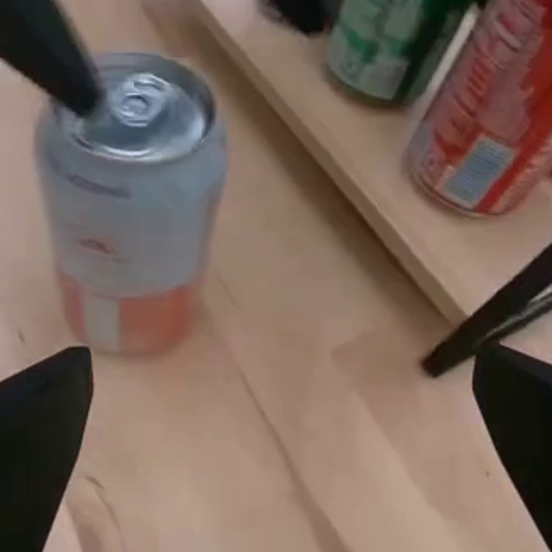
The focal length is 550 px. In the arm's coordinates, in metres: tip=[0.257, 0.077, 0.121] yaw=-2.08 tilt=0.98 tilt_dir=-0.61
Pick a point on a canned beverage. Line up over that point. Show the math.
Canned beverage: at (131, 160)
Going straight down, the gripper lands at: (215, 511)
Gap right in the picture ≈ -0.041 m
Gap up in the picture ≈ 0.073 m
Picture right, in the arm's axes = (cos(yaw), sin(yaw)) = (cos(-2.08), sin(-2.08)) = (-0.487, -0.873)
Picture up, in the arm's axes = (-sin(yaw), cos(yaw)) = (0.873, -0.487)
Move = gap right × picture right + gap up × picture up = -0.041 × (-0.487, -0.873) + 0.073 × (0.873, -0.487) = (0.084, 0.000) m
Goal = tip + move = (0.257, 0.077) + (0.084, 0.000) = (0.341, 0.077) m
Length of the move = √(0.084² + 0.000²) = 0.084 m
Lined up before moving (within 0.02 m)? 0.084 ≥ 0.02, so no
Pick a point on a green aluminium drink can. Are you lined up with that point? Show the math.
Green aluminium drink can: at (405, 5)
Going straight down, the gripper lands at: (215, 511)
Gap right in the picture ≈ 0.075 m
Gap up in the picture ≈ 0.211 m
Picture right, in the arm's axes = (cos(yaw), sin(yaw)) = (cos(-2.08), sin(-2.08)) = (-0.487, -0.873)
Picture up, in the arm's axes = (-sin(yaw), cos(yaw)) = (0.873, -0.487)
Move = gap right × picture right + gap up × picture up = 0.075 × (-0.487, -0.873) + 0.211 × (0.873, -0.487) = (0.148, -0.168) m
Goal = tip + move = (0.257, 0.077) + (0.148, -0.168) = (0.405, -0.091) m
Length of the move = √(0.148² + (-0.168)²) = 0.224 m
Lined up (within 0.02 m)? 0.224 ≥ 0.02, so no
